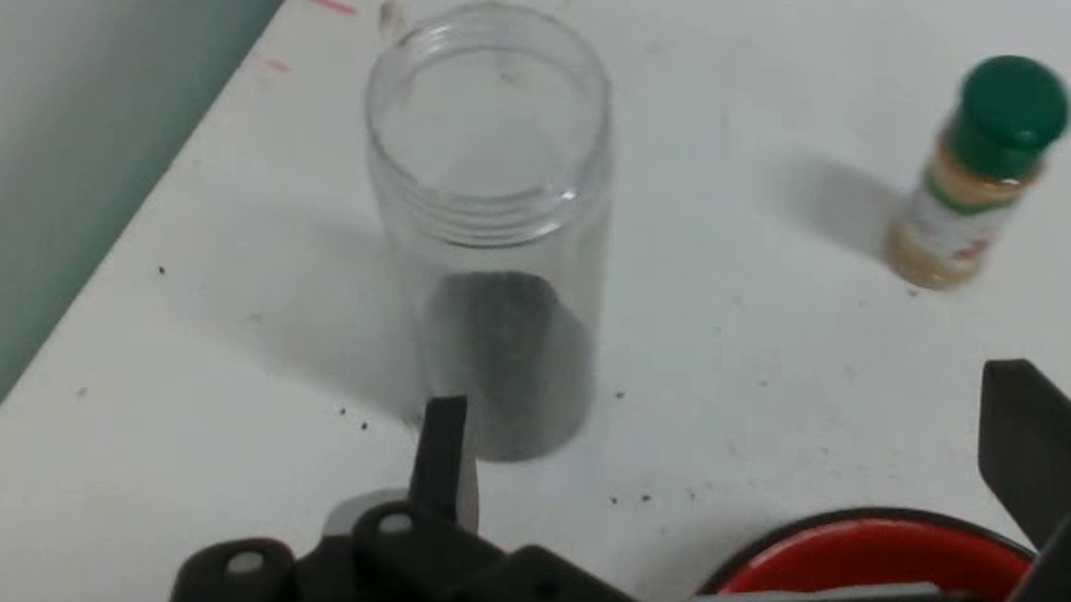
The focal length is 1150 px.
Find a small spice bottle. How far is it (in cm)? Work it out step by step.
Pixel: (1014, 109)
Edge pixels: (935, 152), (1020, 195)
Span in the image = √((1020 − 935)² + (195 − 152)²) = 95 px
Physical span ≈ 3.1 cm
Distance = focal length × physical span ÷ span in the image = 1150 × 3.1 ÷ 95 = 37.5 cm
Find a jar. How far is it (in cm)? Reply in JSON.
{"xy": [490, 101], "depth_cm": 27.3}
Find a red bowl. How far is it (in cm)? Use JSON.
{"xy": [849, 547], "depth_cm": 35.3}
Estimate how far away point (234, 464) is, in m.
0.422
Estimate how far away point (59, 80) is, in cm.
61.2
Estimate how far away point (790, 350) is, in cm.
44.3
